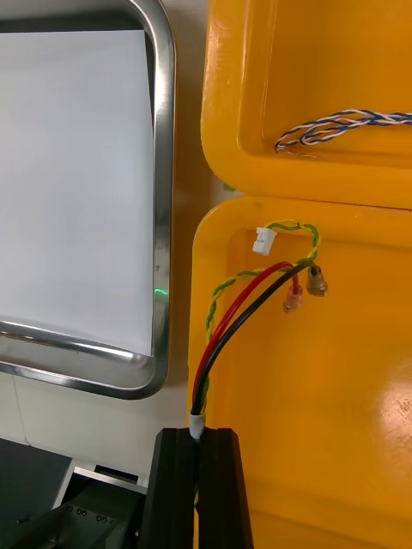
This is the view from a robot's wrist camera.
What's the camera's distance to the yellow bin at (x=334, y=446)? 0.257 m.
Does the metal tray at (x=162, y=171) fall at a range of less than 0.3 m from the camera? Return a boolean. True
